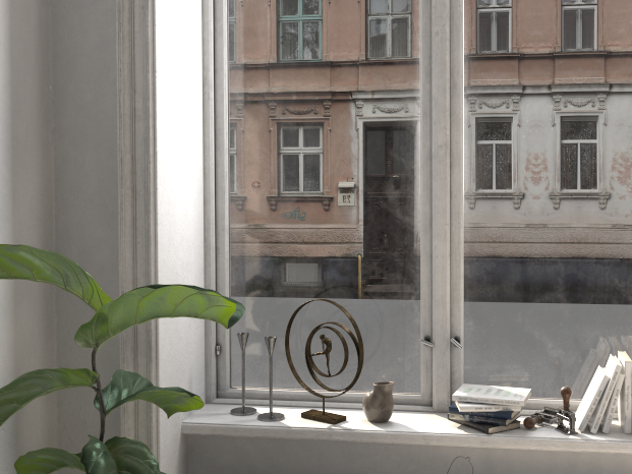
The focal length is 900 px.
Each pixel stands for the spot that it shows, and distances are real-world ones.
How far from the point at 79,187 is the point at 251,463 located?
3.72 ft

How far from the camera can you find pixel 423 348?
331cm

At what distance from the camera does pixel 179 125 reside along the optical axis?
315 cm

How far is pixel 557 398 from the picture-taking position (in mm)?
3244

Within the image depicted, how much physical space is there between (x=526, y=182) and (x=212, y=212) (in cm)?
117

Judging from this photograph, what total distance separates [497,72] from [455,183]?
0.43 meters

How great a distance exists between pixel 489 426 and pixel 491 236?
676 mm

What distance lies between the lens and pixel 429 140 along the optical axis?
325 centimetres

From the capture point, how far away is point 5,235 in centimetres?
276

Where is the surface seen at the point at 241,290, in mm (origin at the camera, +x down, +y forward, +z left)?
(201, 3454, 281)

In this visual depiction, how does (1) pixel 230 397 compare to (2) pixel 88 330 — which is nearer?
(2) pixel 88 330

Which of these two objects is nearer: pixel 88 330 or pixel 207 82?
pixel 88 330

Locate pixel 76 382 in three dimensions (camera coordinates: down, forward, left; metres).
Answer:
(0.40, 2.52, 0.65)

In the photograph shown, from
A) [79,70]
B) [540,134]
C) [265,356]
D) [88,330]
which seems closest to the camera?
[88,330]

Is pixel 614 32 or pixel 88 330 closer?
pixel 88 330

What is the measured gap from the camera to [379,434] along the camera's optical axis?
3071mm

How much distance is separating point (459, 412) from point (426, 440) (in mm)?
154

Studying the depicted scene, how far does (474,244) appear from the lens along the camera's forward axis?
3.26 meters

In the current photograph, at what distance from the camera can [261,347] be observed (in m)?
3.45

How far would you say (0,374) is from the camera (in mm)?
2750

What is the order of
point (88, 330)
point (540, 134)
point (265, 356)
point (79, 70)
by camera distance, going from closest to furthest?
point (88, 330) < point (79, 70) < point (540, 134) < point (265, 356)

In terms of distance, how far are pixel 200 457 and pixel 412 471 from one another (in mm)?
757

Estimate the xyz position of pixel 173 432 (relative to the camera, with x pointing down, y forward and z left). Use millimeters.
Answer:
(666, 3138, 484)
